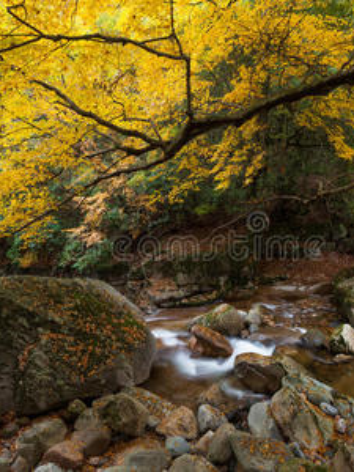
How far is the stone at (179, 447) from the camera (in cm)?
290.8
